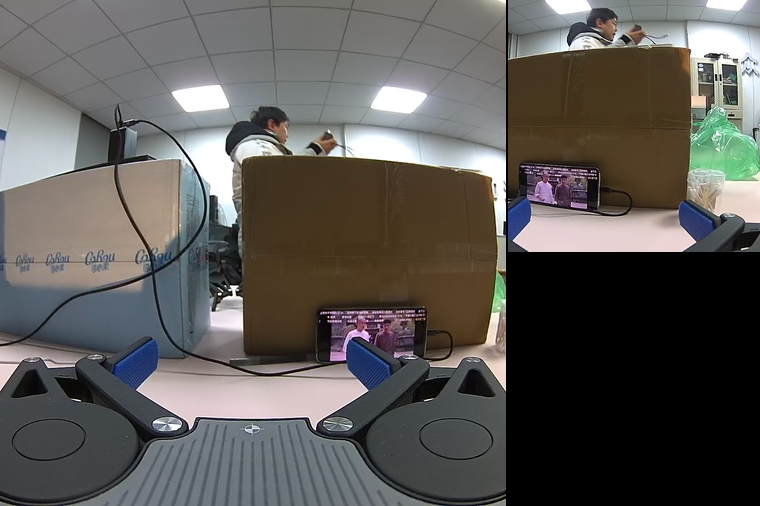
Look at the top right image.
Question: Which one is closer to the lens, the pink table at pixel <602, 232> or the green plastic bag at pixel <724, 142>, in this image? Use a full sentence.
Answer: From the camera's viewpoint, the closer of the pink table at pixel <602, 232> and the green plastic bag at pixel <724, 142> is the pink table.

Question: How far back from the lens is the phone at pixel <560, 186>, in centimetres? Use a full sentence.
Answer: The distance between the lens and the phone at pixel <560, 186> is 38.4 centimetres.

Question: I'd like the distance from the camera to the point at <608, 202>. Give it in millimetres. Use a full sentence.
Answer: The point at <608, 202> lies at roughly 397 millimetres from the camera.

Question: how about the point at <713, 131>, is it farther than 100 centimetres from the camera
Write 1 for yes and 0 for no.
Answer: 0

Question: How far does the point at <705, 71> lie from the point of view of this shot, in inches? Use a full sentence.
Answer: In this image, the depth of the point at <705, 71> is roughly 152.6 inches.

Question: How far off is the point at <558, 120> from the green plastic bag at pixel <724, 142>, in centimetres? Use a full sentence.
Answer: The real-world distance between the green plastic bag at pixel <724, 142> and the point at <558, 120> is approximately 45.2 centimetres.

